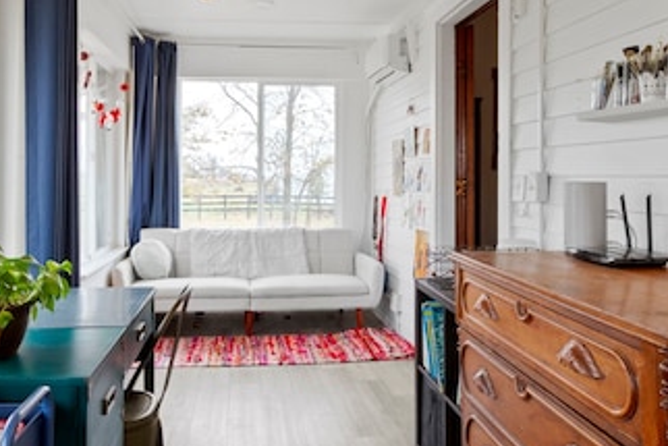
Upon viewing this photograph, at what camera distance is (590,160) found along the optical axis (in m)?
2.22

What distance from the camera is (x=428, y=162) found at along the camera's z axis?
4061mm

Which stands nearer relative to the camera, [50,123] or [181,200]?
[50,123]

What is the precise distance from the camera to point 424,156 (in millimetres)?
4169

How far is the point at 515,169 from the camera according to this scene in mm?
2809

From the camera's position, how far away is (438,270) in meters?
2.96

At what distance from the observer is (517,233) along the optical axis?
280cm

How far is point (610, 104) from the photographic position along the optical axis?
196 cm

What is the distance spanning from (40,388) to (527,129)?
7.25 feet

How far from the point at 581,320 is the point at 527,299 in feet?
0.79

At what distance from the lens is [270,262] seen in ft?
17.2

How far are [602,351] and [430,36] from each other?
324 centimetres

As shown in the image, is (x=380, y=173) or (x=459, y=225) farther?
(x=380, y=173)

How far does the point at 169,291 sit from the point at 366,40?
299 cm

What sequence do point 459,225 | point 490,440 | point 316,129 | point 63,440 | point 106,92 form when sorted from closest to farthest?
point 63,440, point 490,440, point 459,225, point 106,92, point 316,129

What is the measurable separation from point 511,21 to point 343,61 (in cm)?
309

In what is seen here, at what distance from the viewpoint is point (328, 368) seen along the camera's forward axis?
13.2 feet

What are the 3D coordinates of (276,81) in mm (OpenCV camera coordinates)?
(-568, -1393, 5601)

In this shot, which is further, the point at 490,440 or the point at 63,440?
the point at 490,440

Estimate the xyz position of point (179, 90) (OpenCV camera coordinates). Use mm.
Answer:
(-1504, -1296, 5501)

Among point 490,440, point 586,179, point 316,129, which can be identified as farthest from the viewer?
point 316,129

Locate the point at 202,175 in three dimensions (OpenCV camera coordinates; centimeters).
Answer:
(-131, -49, 569)

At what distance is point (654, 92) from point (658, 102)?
10 centimetres
